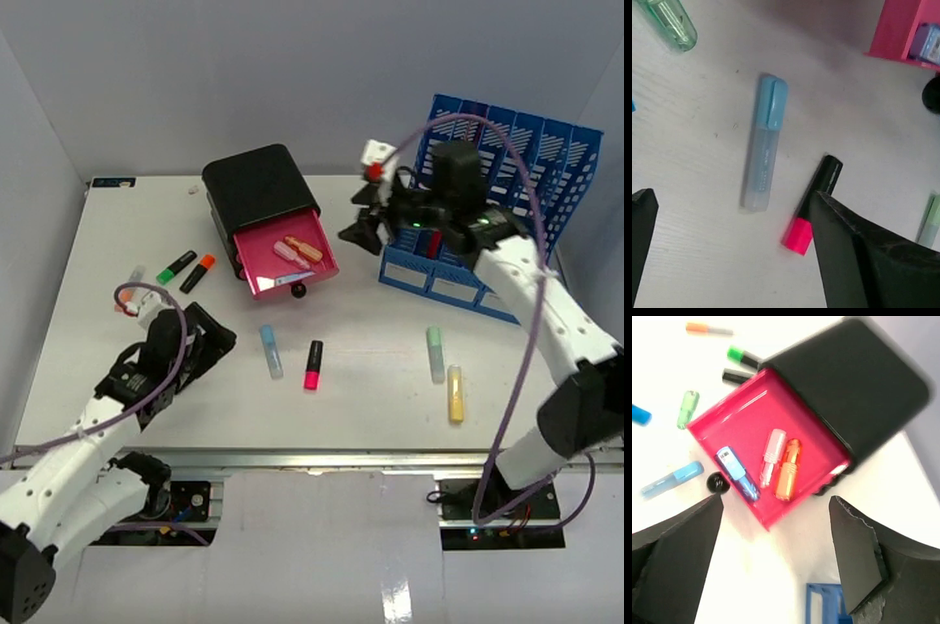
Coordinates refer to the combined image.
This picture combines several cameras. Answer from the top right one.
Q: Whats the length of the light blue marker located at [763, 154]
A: 118 mm.
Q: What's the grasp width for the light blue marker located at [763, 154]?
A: 23 mm.
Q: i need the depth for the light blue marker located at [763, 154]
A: 281 mm.
